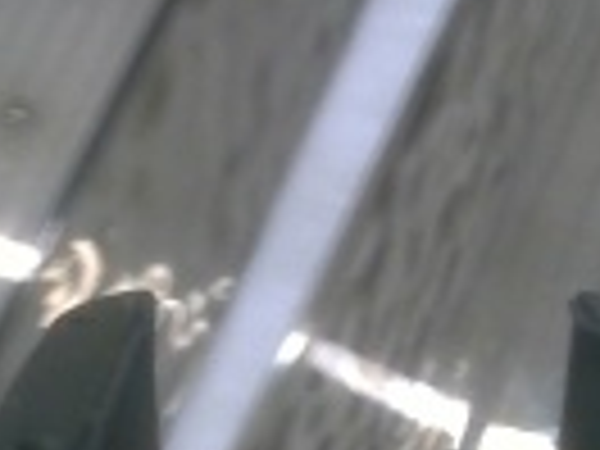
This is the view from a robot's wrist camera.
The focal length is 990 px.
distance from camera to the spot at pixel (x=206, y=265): 20 centimetres.
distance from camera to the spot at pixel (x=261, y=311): 22 centimetres.
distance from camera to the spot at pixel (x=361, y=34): 25 centimetres.
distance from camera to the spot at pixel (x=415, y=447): 20 centimetres.
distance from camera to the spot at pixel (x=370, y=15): 25 centimetres.
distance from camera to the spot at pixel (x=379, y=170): 14 centimetres.
